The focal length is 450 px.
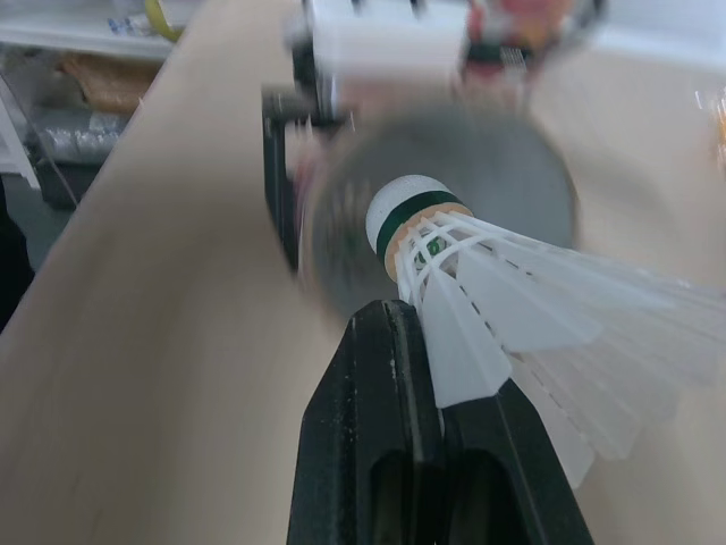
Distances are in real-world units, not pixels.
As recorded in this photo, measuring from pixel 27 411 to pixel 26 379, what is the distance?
0.60 inches

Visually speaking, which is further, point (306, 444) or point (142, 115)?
point (142, 115)

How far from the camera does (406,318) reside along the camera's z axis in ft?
0.248

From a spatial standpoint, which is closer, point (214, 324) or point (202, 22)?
point (214, 324)

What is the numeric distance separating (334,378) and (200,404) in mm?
138

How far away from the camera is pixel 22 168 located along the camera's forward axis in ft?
3.362

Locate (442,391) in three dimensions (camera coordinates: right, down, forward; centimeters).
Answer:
(1.1, 1.6, 6.3)

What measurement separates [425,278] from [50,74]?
1326 mm

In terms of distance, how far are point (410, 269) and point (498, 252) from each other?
0.74 inches

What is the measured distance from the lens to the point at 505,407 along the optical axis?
0.061m

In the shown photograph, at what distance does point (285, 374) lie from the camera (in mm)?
197

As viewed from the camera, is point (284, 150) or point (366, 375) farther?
point (284, 150)

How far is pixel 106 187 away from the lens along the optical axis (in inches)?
10.50

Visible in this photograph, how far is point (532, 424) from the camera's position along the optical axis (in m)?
0.060

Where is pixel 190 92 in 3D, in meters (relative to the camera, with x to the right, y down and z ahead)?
(-0.142, -0.145, 0.357)

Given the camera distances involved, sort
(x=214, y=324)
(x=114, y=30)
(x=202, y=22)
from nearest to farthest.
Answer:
1. (x=214, y=324)
2. (x=202, y=22)
3. (x=114, y=30)

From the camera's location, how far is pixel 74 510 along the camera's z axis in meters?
0.152

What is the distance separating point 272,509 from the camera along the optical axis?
0.527 feet

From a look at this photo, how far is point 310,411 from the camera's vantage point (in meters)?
0.064

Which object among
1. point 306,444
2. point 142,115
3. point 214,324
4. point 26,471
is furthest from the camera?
point 142,115

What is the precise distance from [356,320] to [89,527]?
0.465 feet

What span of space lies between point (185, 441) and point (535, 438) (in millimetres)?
152

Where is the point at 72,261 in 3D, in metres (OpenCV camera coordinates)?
(-0.149, -0.006, 0.225)
